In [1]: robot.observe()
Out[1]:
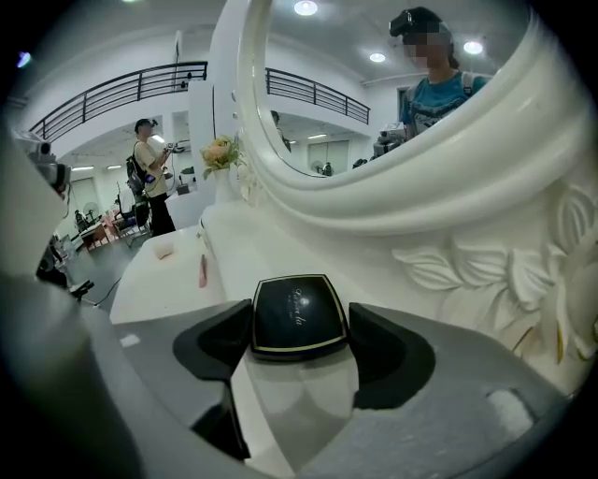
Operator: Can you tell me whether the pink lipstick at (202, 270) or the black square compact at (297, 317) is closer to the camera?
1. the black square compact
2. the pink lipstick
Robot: 1.
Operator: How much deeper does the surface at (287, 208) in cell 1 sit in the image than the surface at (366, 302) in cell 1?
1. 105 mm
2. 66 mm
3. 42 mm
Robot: 2.
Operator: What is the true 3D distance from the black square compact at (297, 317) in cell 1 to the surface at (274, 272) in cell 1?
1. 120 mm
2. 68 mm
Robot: 2.
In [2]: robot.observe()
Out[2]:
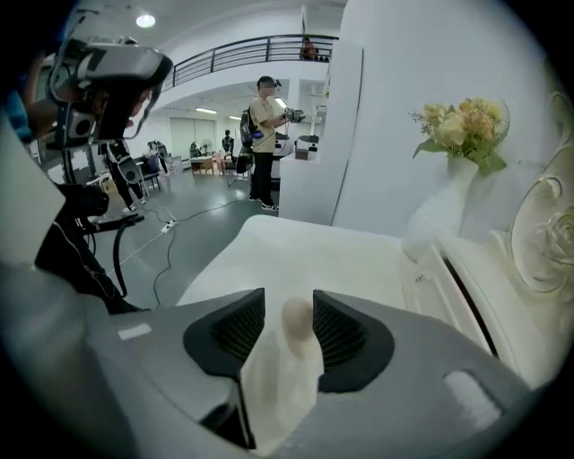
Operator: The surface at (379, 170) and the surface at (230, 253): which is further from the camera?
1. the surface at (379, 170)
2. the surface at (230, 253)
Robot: 1.
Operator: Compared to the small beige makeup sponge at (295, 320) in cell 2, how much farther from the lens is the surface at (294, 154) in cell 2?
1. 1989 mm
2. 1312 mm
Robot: 2.
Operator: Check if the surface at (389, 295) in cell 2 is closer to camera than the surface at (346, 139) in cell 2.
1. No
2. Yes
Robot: 2.
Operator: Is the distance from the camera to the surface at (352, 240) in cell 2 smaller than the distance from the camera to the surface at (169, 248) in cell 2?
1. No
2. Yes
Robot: 2.
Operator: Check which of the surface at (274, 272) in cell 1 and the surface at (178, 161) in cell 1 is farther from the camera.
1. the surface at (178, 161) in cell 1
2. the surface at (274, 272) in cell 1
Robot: 1.
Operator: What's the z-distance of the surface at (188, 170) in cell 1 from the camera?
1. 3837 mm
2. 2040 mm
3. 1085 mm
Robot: 2.
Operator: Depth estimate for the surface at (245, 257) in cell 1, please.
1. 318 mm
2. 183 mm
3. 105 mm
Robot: 2.
